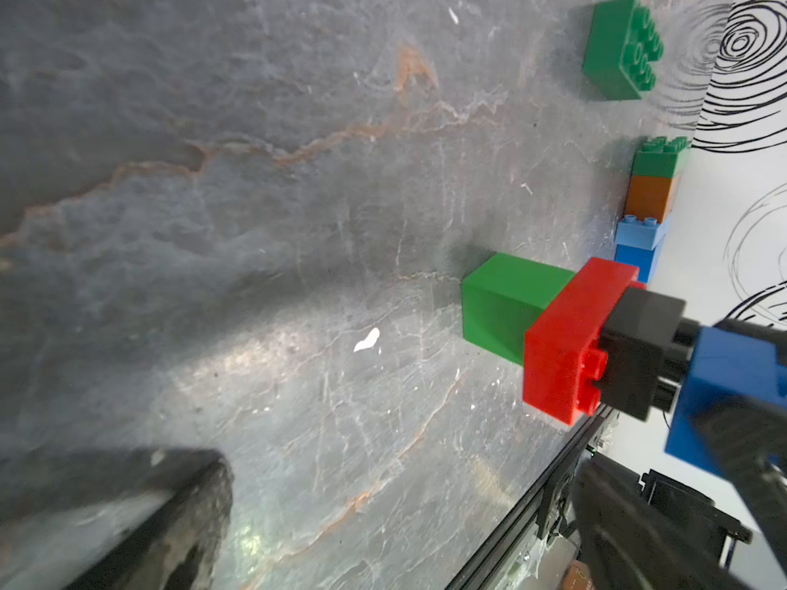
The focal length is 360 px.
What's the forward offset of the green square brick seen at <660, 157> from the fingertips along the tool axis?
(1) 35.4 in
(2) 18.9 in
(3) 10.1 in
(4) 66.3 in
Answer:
3
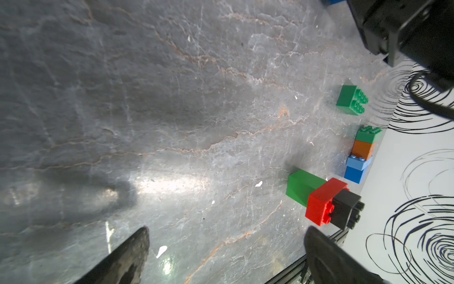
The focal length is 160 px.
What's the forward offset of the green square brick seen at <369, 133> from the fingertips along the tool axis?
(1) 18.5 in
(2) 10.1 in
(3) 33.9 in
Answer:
2
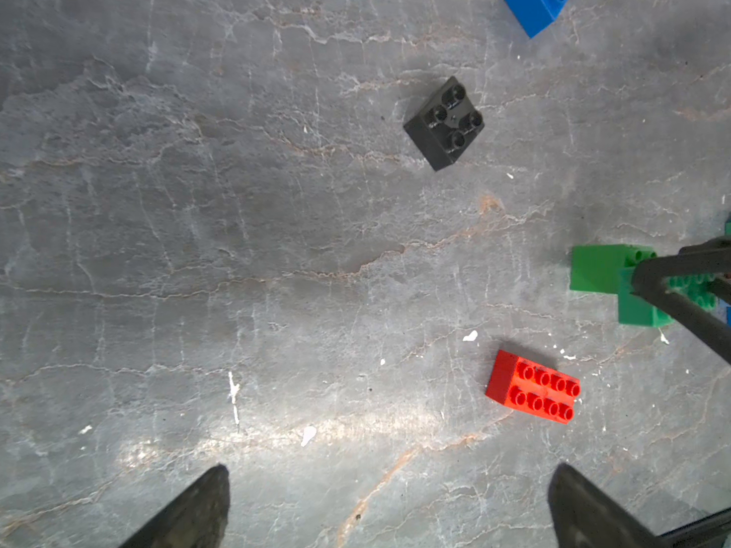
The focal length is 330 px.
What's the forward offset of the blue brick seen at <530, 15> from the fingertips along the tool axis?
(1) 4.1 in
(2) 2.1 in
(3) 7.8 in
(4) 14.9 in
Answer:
3
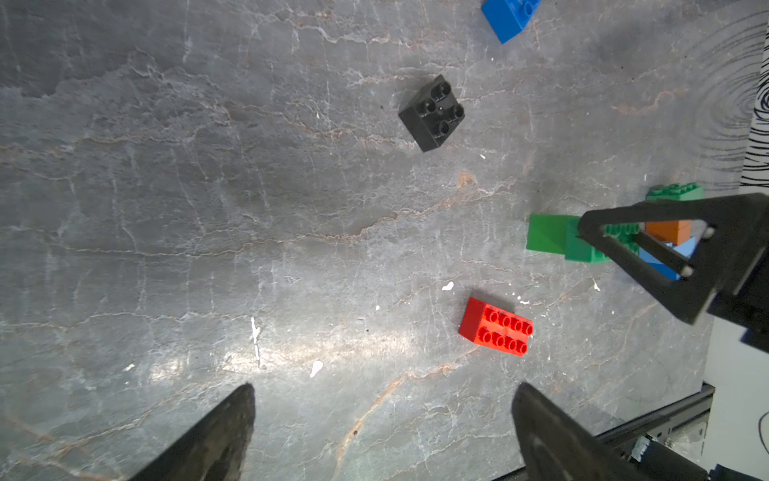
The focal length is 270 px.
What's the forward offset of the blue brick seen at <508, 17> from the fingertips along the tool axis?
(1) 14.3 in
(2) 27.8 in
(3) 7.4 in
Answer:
3
